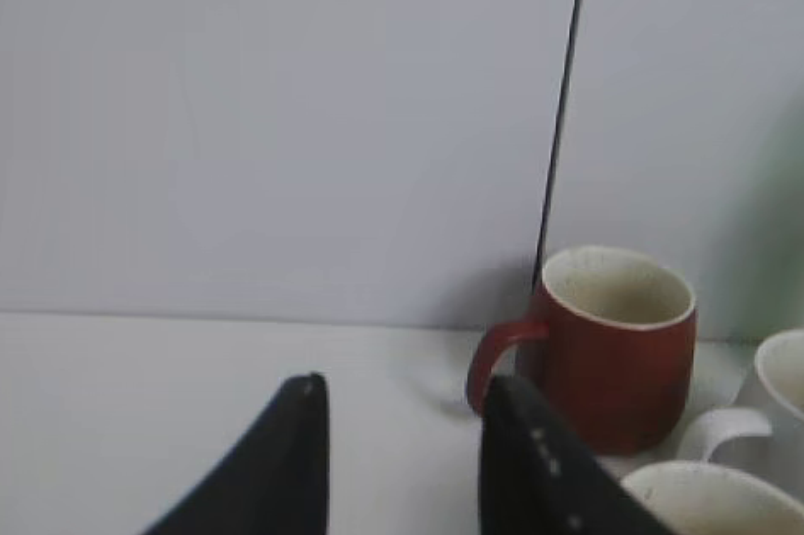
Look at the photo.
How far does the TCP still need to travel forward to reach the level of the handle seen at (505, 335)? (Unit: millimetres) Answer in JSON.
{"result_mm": 267}
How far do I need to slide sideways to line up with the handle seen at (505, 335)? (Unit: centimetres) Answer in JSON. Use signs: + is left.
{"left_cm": -5.6}
